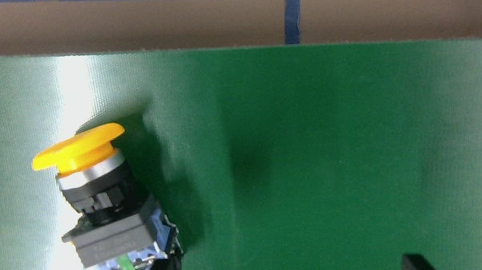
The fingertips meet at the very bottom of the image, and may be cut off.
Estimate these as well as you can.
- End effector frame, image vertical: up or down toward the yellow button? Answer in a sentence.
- Per the wrist feed, pointing the jaws at the yellow button needs a move up.
